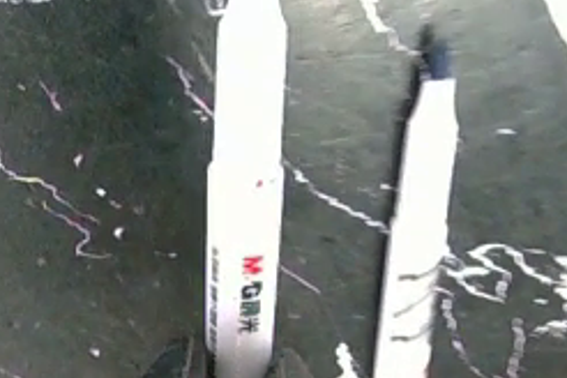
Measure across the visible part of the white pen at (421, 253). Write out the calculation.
Real span ~ 1.1 cm
Edge pixels: (387, 248), (444, 257)
Apparent span = sqrt((444 - 387)**2 + (257 - 248)**2) = 58 px
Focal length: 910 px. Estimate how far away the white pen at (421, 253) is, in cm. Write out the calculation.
Depth = focal length * real span / apparent span = 910 * 1.1 / 58 = 17.3 cm
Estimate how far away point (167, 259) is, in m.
0.17
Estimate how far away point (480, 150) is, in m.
0.17
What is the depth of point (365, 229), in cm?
17.5
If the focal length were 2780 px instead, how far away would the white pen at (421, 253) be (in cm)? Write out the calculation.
Depth = focal length * real span / apparent span = 2780 * 1.1 / 58 = 52.7 cm
